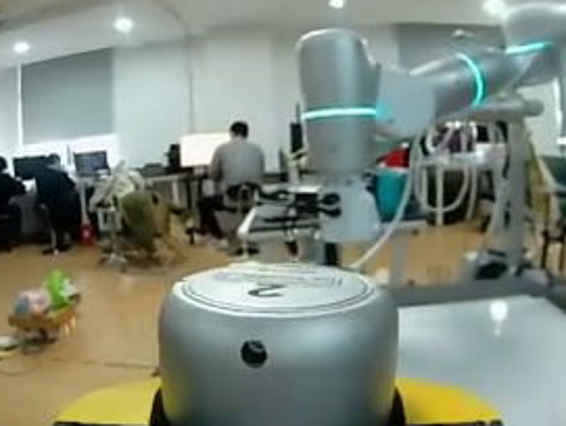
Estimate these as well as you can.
Query: Between the probe located at (x=278, y=347) and the surface at (x=178, y=88), how much farther out is the latter? No need to be exact.
Result: roughly 4.9 m
Query: If I'm looking through this camera, how far away is the surface at (x=383, y=26)? No need to be exact.
Result: roughly 4.7 m
Query: What's the distance to the surface at (x=84, y=278) from the camera position? No need to be exact.
Result: roughly 3.6 m
Query: What's the distance from my viewpoint to the surface at (x=24, y=360)? No need to be exact.
Result: roughly 2.1 m
Query: Is it the case that the surface at (x=5, y=408) lies farther from the camera than the surface at (x=220, y=320)?
Result: yes
